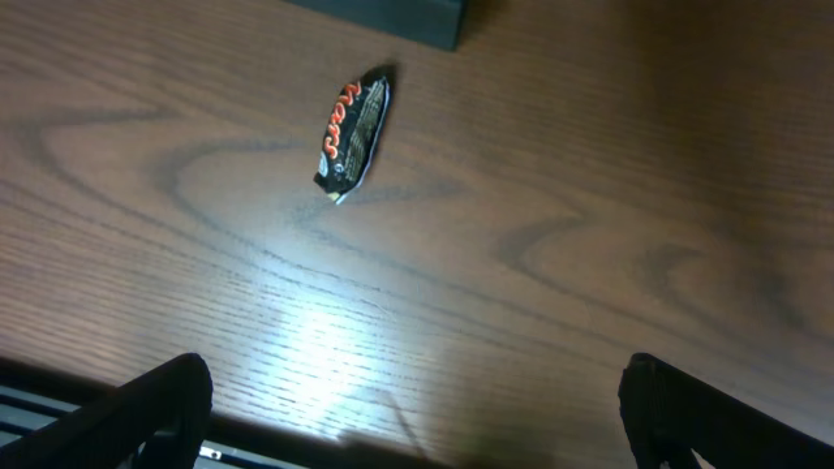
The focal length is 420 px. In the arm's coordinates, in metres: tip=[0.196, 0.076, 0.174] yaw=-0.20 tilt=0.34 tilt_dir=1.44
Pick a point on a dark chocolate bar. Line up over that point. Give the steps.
Dark chocolate bar: at (360, 110)
Where the gripper would land: (421, 259)
Gap right in the picture: about -0.036 m
Gap up in the picture: about 0.092 m
Picture right, in the arm's axes = (cos(yaw), sin(yaw)) = (cos(-0.20), sin(-0.20)) = (0.980, -0.199)
Picture up, in the arm's axes = (-sin(yaw), cos(yaw)) = (0.199, 0.980)
Move = gap right * picture right + gap up * picture up = -0.036 * (0.980, -0.199) + 0.092 * (0.199, 0.980) = (-0.017, 0.097) m
New position = tip + move = (0.196, 0.076) + (-0.017, 0.097) = (0.179, 0.173) m
Length of the move = sqrt((-0.017)^2 + 0.097^2) = 0.098 m
Lined up before moving (within 0.02 m)? 0.098 >= 0.02, so no
